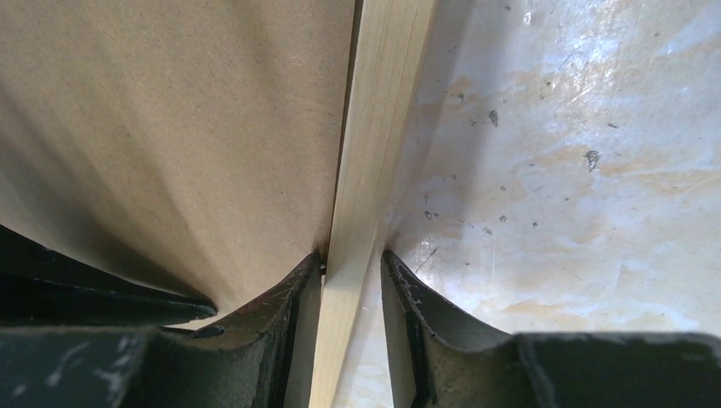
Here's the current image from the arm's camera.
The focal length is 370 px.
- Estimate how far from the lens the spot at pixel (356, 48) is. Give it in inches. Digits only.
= 3.8
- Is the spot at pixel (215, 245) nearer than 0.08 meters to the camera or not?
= No.
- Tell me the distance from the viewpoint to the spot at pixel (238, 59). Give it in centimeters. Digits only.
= 10.6
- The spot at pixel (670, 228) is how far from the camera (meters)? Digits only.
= 0.109
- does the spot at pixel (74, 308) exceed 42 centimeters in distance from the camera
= No.
